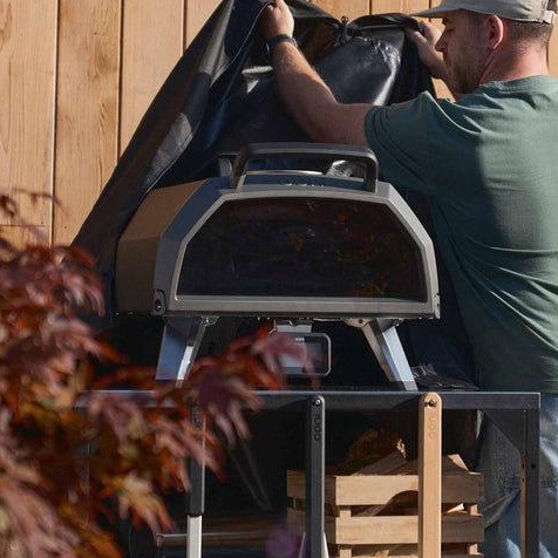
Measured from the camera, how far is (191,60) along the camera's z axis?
606cm

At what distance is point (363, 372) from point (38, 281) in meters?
2.74

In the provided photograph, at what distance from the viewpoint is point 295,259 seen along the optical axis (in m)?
5.16

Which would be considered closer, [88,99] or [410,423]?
[410,423]

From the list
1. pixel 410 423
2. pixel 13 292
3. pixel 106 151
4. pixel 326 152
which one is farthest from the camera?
pixel 106 151

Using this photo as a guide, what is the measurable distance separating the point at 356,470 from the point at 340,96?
113 centimetres

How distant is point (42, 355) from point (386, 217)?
197cm

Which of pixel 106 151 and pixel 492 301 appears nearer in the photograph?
pixel 492 301

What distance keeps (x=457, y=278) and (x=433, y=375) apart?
1.11ft

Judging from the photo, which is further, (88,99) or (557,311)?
(88,99)

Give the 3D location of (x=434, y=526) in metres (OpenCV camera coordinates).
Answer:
(0.29, 0.46, 4.87)

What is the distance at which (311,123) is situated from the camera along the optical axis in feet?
19.4

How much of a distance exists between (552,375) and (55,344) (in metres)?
2.39

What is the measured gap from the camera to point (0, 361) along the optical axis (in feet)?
10.7

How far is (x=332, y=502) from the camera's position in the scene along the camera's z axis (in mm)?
5102

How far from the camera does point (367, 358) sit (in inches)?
238

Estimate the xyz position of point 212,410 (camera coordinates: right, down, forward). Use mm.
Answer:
(-89, 177, 3497)

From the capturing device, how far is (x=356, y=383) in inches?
237

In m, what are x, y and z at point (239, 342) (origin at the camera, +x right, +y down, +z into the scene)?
(-0.06, 0.09, 3.68)

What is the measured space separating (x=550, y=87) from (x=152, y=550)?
140 cm

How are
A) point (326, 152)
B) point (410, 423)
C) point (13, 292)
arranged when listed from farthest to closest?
point (410, 423)
point (326, 152)
point (13, 292)

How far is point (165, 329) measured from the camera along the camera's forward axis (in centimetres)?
511

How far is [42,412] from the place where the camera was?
11.6 ft
